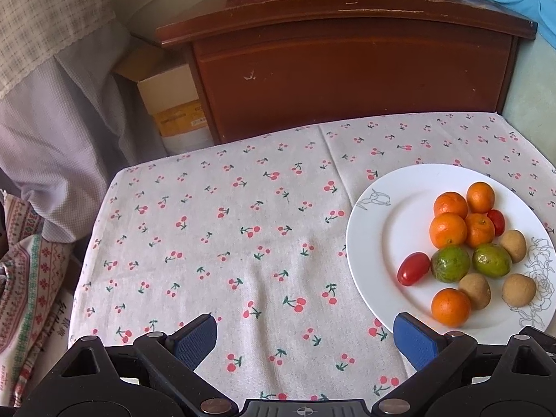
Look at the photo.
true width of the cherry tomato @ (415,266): 1.9 centimeters
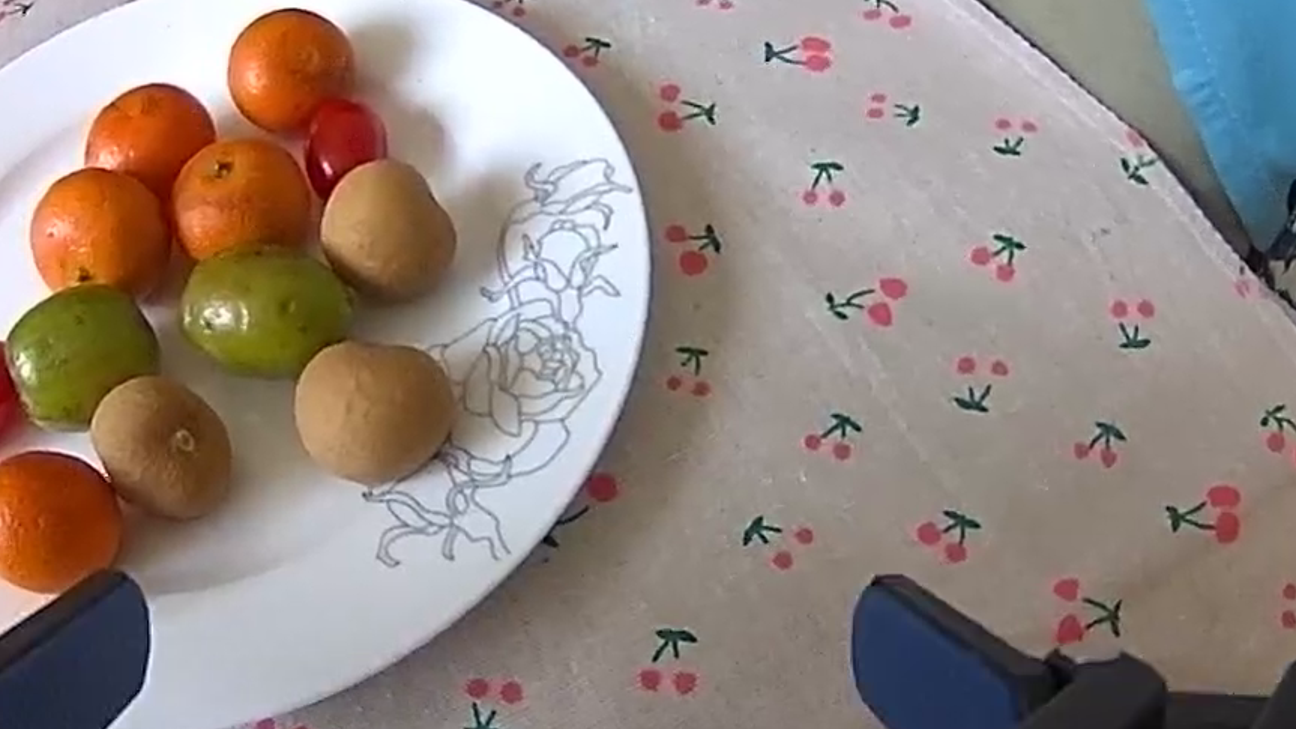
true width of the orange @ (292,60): 3.0 centimeters
